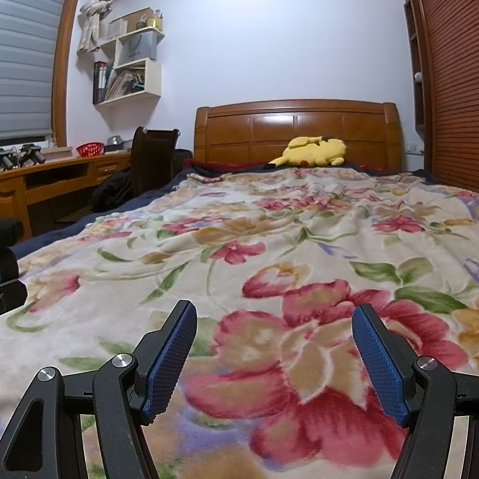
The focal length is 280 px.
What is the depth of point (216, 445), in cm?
14.6
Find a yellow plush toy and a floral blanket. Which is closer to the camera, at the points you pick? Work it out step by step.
Yellow plush toy: pixel (303, 150), depth ≈ 168.9 cm
Floral blanket: pixel (275, 426), depth ≈ 16.4 cm
Depths: 16.4 < 168.9
Answer: floral blanket
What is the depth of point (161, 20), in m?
1.73
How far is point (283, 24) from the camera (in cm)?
172.7
